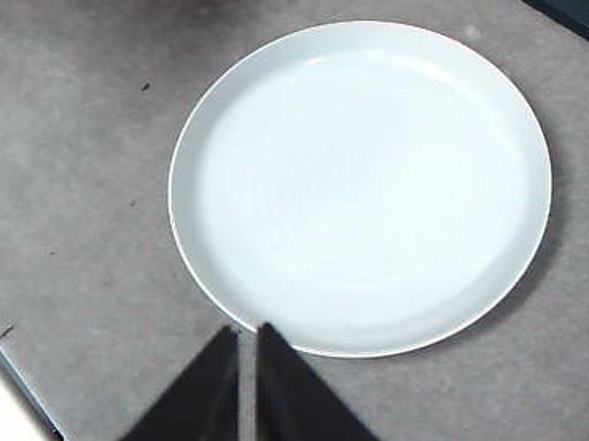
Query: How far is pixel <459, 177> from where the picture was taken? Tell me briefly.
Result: Seen from the camera, pixel <459, 177> lies at a depth of 0.364 m.
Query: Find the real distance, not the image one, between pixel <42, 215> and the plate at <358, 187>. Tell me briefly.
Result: The distance of pixel <42, 215> from the plate at <358, 187> is about 0.175 m.
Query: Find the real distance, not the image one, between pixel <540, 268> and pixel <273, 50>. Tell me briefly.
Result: As the crow flies, pixel <540, 268> to pixel <273, 50> is 0.178 m.
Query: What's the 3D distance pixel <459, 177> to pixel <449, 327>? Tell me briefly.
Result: Measured point to point, pixel <459, 177> and pixel <449, 327> are 0.080 m apart.
